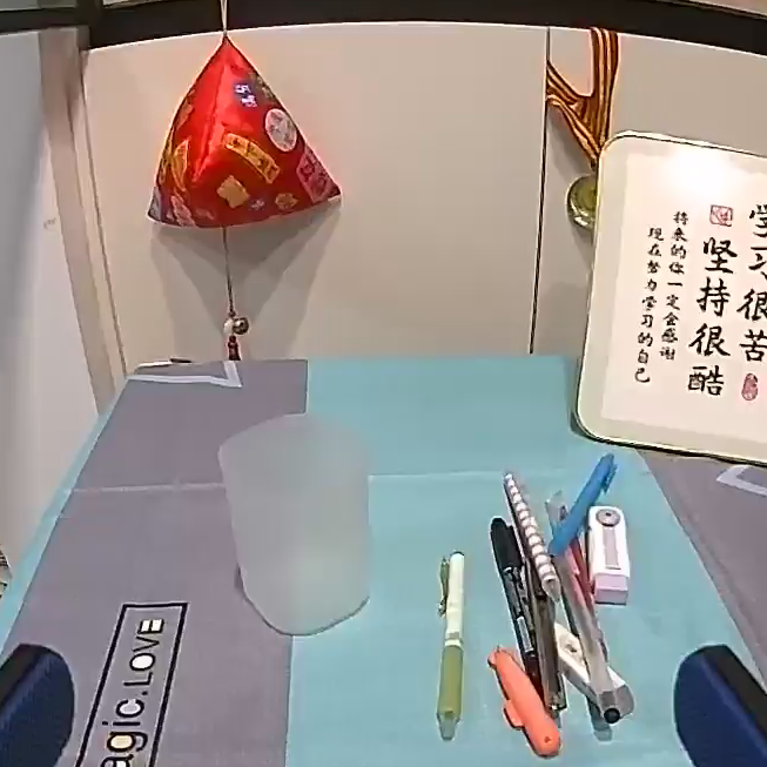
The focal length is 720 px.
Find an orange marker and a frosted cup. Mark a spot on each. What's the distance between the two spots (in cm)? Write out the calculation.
Orange marker: pixel (526, 710), depth ≈ 31.9 cm
Frosted cup: pixel (330, 567), depth ≈ 36.2 cm
Difference in the image plane ≈ 11.3 cm
Depth difference = 36.2 - 31.9 = 4.3 cm
Total distance = sqrt(difference in the image plane^2 + depth difference^2) = sqrt(11.3^2 + 4.3^2) = 12.1 cm
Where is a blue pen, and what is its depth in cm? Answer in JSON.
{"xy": [604, 471], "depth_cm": 48.3}
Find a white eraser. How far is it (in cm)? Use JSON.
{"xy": [611, 567], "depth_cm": 39.7}
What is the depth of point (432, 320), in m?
0.851
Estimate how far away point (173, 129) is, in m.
0.656
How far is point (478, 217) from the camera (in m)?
0.782
